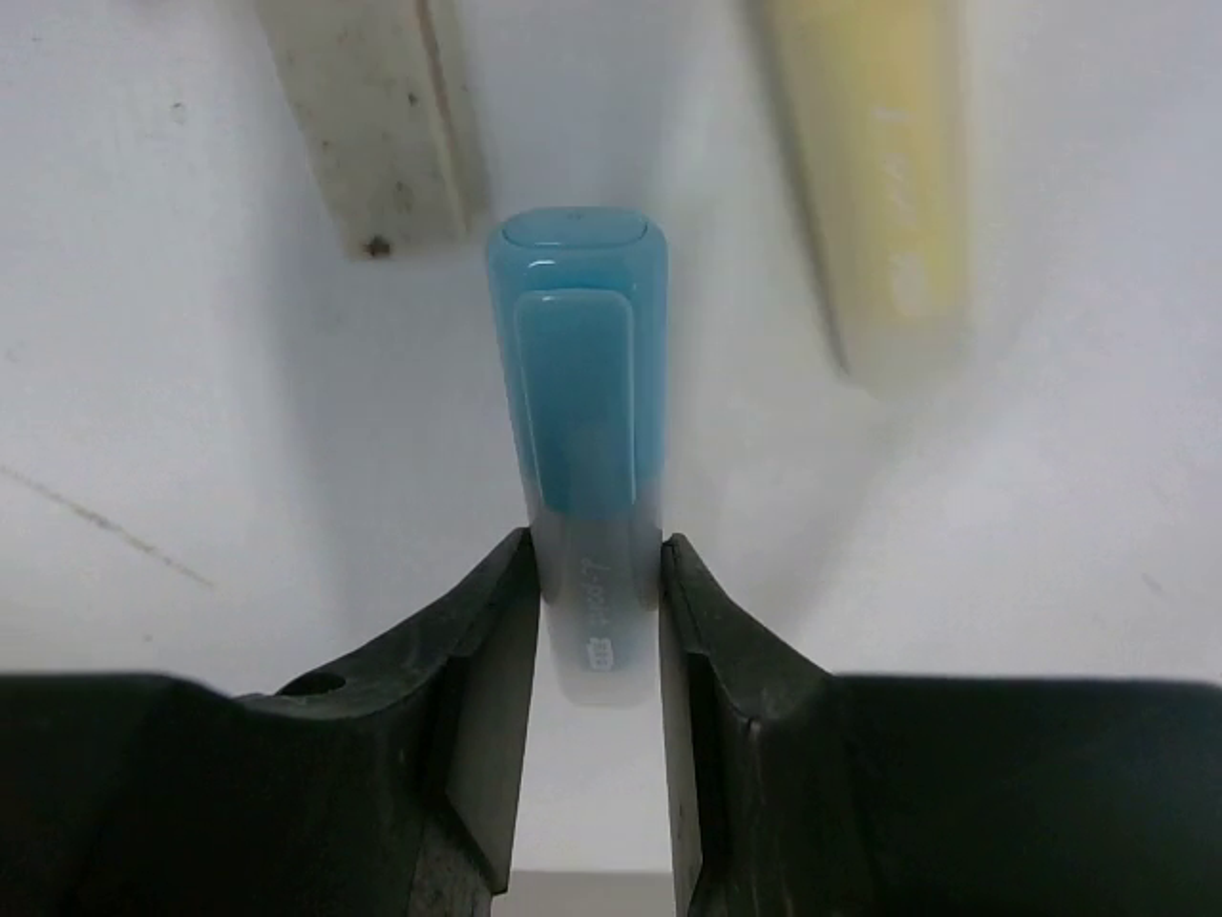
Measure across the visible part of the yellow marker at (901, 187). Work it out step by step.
Actual size ≈ 2.9 cm
Opposite edges: (794, 193), (966, 185)
Size in the image = √((966 − 794)² + (193 − 185)²) = 172 px
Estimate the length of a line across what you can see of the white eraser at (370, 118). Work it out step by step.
Actual size ≈ 2.5 cm
Opposite edges: (303, 132), (473, 98)
Size in the image = √((473 − 303)² + (132 − 98)²) = 173 px
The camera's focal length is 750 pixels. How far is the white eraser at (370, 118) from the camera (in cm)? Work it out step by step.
Distance from the camera = focal length × actual size ÷ size in the image = 750 × 2.5 ÷ 173 = 10.8 cm
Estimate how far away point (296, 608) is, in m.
0.198
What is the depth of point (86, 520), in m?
0.172
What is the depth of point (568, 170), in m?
0.120
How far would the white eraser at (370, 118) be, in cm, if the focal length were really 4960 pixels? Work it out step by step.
Distance from the camera = focal length × actual size ÷ size in the image = 4960 × 2.5 ÷ 173 = 71.7 cm
